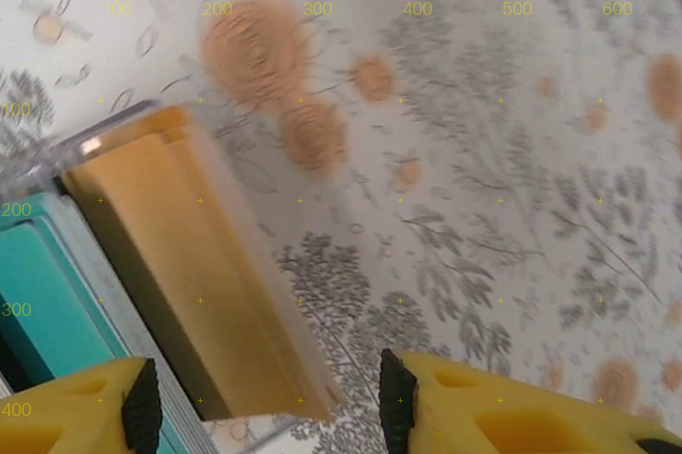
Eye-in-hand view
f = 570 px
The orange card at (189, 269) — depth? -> Approx. 14.7 centimeters
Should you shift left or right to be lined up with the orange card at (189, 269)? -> Left
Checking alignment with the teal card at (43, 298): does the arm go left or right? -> Left
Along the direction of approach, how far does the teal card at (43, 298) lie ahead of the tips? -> Approx. 4.6 centimeters
